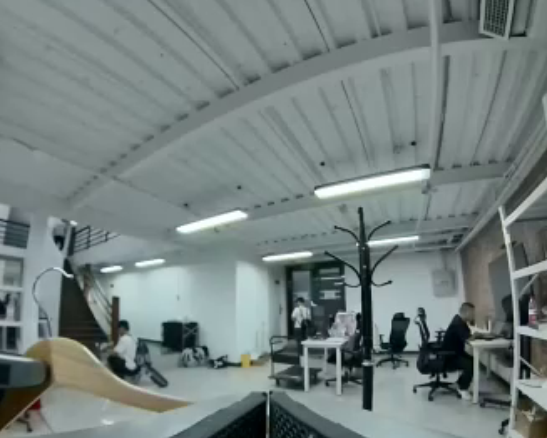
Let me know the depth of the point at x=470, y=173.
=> Roughly 279 cm from the viewpoint.
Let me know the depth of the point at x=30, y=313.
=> Roughly 249 cm from the viewpoint.
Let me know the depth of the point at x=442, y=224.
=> Roughly 454 cm from the viewpoint.
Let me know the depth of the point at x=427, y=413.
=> Roughly 209 cm from the viewpoint.
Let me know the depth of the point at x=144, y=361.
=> Roughly 327 cm from the viewpoint.
